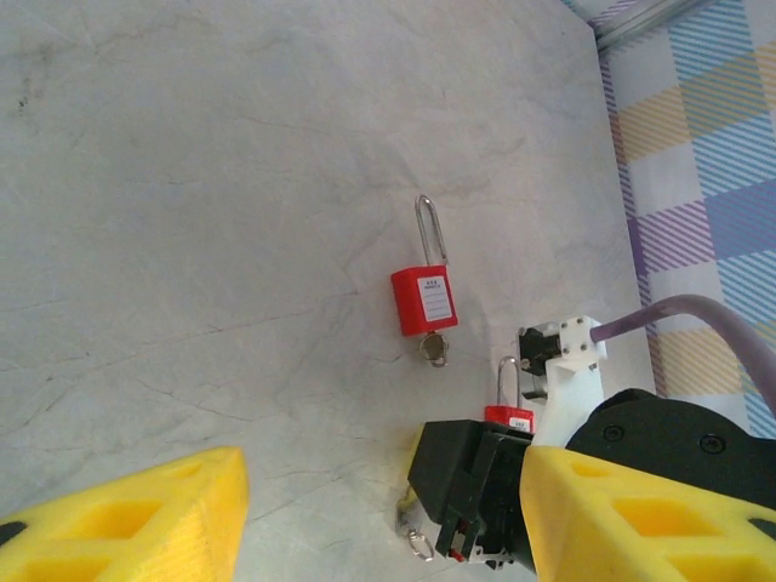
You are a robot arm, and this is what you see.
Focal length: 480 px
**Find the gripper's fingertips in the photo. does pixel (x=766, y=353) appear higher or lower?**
Higher.

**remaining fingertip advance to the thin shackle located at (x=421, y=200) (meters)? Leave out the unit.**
0.298

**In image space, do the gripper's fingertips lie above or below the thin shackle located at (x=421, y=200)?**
Below.

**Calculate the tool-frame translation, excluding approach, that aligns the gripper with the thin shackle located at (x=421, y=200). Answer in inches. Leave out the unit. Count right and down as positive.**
1.2, 1.0

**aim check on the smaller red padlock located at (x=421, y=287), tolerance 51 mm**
No.

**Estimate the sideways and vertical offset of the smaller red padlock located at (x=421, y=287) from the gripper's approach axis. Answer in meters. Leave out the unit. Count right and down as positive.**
0.027, 0.068

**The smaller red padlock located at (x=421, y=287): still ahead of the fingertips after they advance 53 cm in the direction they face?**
No.

